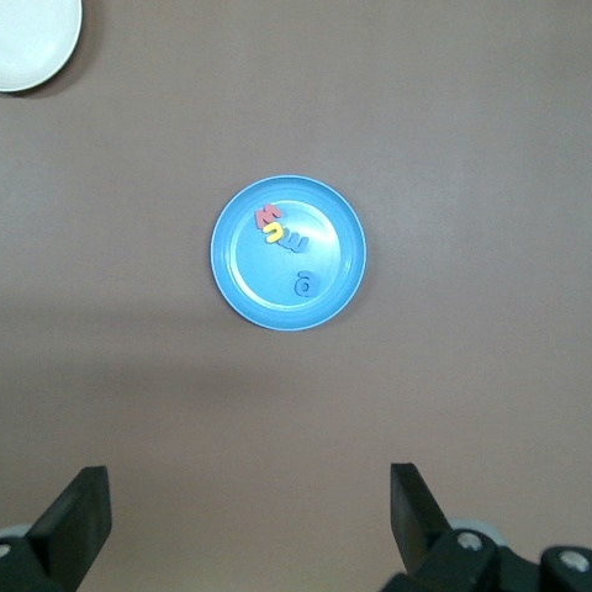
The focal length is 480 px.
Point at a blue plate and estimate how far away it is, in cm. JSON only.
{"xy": [289, 253], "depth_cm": 62.8}
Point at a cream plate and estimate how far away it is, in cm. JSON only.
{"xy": [4, 46], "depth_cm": 60.2}
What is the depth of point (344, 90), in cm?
60.9
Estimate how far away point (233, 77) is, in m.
0.61
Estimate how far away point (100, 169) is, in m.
0.62
